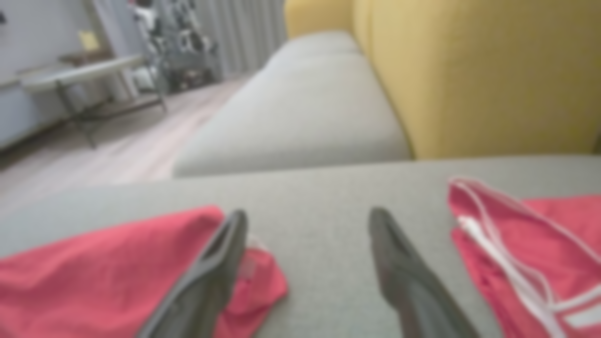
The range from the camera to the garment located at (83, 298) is 237 millimeters.
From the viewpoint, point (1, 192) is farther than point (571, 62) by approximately 1173 millimeters.
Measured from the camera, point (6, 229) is 471 millimeters away.
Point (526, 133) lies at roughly 527 millimeters from the camera.
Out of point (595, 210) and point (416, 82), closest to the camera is point (595, 210).
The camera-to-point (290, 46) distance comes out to 2304 millimeters.
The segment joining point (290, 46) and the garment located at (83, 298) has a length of 2302 millimeters.
